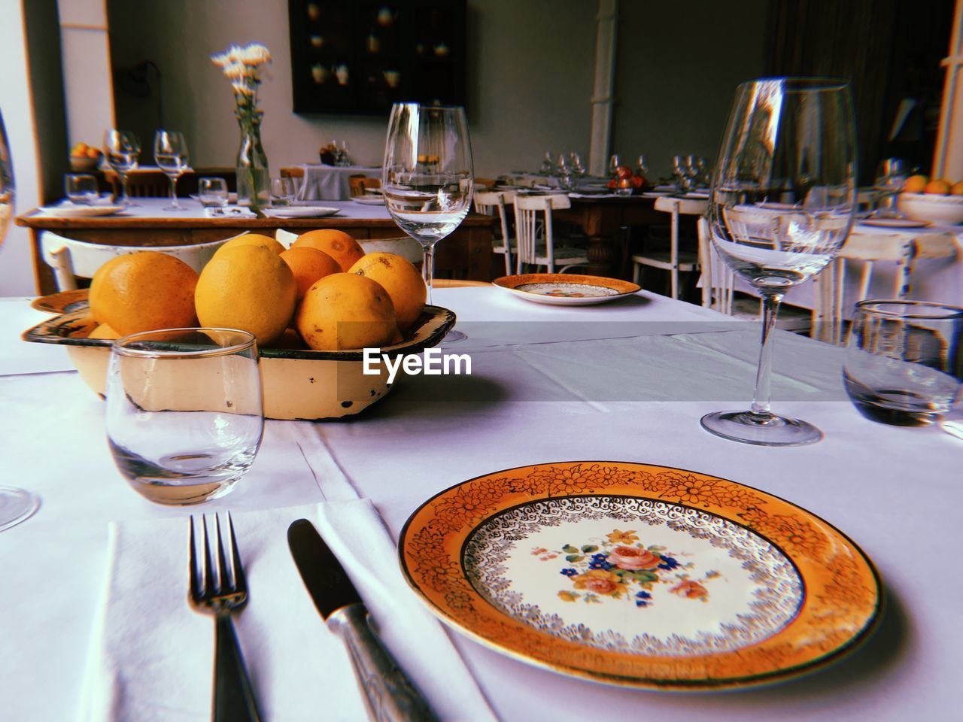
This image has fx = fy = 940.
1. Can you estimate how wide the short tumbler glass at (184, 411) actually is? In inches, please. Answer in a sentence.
Width-wise, the short tumbler glass at (184, 411) comes in at 3.5 inches.
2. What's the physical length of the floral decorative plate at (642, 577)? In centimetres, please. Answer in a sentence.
Measured along its longest side, the floral decorative plate at (642, 577) is about 24.3 centimetres.
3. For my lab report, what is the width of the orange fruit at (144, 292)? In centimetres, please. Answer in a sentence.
The physical width of the orange fruit at (144, 292) comes out to 7.1 centimetres.
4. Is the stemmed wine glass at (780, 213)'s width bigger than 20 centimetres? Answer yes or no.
No
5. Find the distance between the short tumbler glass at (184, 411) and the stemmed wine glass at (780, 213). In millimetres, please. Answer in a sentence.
In the real scene, the short tumbler glass at (184, 411) and the stemmed wine glass at (780, 213) are separated by 402 millimetres, point to point.
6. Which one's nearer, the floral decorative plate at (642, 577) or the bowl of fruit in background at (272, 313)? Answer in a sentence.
Of the floral decorative plate at (642, 577) and the bowl of fruit in background at (272, 313), the camera is closer to the floral decorative plate.
